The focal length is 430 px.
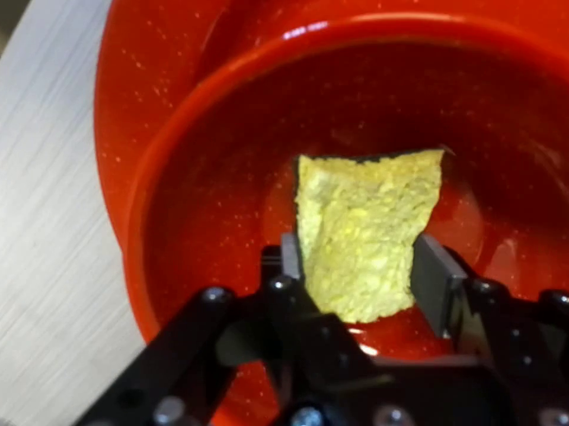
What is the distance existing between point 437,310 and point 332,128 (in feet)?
0.252

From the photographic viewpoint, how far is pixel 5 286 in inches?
9.01

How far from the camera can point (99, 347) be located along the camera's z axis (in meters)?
0.235

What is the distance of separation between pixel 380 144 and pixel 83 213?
0.140 metres

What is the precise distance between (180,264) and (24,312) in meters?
0.127

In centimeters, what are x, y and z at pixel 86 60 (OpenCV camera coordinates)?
(-8.2, -6.3, 17.7)

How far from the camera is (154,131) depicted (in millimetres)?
164

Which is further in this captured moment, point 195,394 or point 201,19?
point 201,19

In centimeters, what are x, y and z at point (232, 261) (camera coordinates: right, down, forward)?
(-2.3, 2.1, 18.6)

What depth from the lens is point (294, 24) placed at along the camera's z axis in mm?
153

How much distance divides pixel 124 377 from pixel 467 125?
137 millimetres

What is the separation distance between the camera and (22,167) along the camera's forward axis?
20.0 centimetres

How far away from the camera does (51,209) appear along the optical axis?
0.206m

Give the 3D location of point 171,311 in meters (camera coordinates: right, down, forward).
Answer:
(-0.042, 0.037, 0.162)

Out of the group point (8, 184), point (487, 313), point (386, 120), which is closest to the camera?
point (487, 313)

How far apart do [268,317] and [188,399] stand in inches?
1.28

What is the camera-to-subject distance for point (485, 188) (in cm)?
17.4

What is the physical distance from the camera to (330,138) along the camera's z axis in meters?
0.174

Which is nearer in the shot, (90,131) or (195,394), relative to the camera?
(195,394)

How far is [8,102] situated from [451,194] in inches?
7.69

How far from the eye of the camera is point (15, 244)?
217mm

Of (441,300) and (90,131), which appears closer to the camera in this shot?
(441,300)

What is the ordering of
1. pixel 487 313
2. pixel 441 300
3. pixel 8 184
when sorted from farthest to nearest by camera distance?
pixel 8 184
pixel 441 300
pixel 487 313
